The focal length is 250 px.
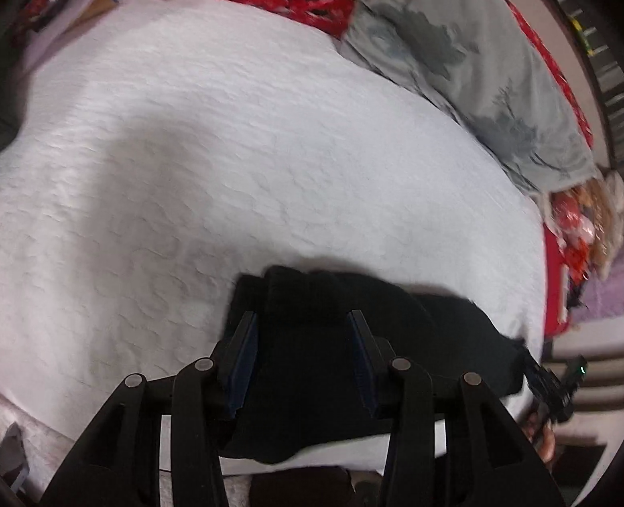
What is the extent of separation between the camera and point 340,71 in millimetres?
252

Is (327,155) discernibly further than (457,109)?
No

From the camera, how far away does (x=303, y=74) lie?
0.223m

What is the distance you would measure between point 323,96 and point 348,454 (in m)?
0.363

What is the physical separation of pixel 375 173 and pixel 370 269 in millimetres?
95

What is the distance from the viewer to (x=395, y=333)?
0.576 ft

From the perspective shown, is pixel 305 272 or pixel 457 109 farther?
pixel 457 109

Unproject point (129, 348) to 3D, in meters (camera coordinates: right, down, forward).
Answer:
(-0.118, 0.062, 0.121)

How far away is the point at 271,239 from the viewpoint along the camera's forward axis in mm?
174

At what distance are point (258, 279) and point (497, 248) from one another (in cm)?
37.3

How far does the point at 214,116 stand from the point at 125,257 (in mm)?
131

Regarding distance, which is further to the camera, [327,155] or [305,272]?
[327,155]

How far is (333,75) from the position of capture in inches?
9.56

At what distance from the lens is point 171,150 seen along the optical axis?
15.2cm

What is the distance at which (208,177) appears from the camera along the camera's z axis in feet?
0.530

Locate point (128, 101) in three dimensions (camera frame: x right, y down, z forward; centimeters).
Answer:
(-16.2, -13.7, 14.3)

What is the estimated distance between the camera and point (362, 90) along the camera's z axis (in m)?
0.255

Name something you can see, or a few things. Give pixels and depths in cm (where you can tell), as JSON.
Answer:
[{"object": "black pants", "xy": [454, 339]}, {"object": "grey flowered pillow", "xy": [474, 71]}, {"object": "white quilted bed", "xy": [233, 150], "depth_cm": 17.3}, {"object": "red patterned cover", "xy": [314, 6]}]
